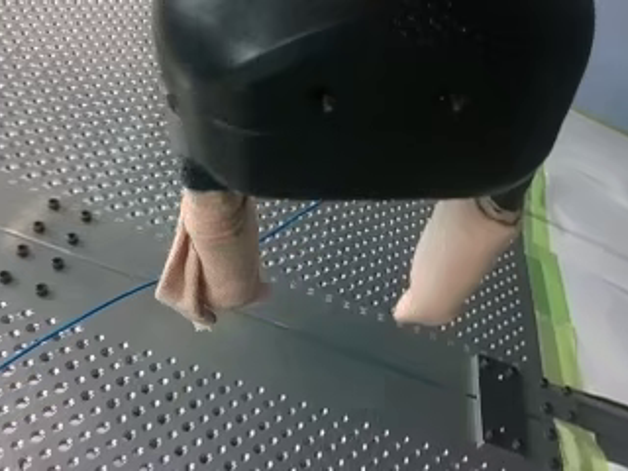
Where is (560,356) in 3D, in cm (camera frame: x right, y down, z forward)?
(28.2, 13.8, 68.5)

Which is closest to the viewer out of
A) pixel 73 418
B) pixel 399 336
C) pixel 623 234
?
pixel 73 418

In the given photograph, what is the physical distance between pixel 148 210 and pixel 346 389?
26.1 centimetres

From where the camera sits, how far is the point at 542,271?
77.7cm

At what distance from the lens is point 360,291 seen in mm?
631

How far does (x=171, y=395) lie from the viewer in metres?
0.481

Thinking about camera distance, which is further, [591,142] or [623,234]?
[591,142]

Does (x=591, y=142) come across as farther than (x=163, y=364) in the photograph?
Yes

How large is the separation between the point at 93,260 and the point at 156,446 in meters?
0.179

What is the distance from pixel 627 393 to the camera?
0.687 metres

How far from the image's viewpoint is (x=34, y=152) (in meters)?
0.590

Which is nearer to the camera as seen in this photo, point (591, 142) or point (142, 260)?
point (142, 260)

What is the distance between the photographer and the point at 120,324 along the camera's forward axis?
1.647ft

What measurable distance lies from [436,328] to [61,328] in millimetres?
372

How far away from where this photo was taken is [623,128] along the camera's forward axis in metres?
1.172

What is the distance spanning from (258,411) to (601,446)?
0.373 metres

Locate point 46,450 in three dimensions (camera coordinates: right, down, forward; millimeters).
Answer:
(-190, 153, 418)

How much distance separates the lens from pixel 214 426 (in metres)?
0.475

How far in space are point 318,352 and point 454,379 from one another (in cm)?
14.7

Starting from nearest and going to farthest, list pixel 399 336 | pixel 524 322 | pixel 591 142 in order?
pixel 399 336, pixel 524 322, pixel 591 142

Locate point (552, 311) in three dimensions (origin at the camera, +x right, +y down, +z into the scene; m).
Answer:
(0.291, 0.093, 0.732)

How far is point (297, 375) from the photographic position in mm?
534

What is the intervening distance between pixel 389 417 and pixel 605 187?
658 mm
